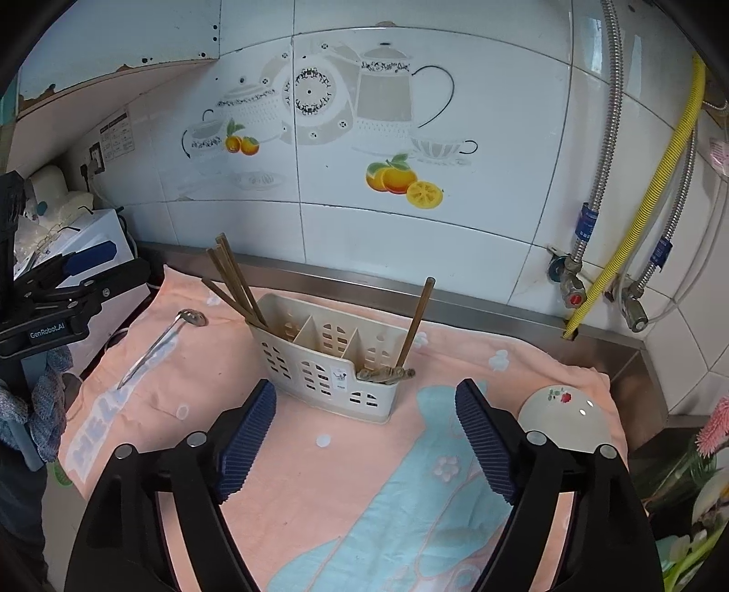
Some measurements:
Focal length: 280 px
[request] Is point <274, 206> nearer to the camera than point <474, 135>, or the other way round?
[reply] point <474, 135>
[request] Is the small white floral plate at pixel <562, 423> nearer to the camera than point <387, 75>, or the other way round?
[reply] point <387, 75>
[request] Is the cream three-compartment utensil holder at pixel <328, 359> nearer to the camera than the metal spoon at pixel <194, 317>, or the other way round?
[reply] the cream three-compartment utensil holder
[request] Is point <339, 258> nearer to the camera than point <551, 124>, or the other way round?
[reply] point <551, 124>
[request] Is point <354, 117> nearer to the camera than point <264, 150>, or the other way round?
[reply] point <354, 117>
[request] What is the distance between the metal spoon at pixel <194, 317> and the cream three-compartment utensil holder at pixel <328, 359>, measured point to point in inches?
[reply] 13.8 in
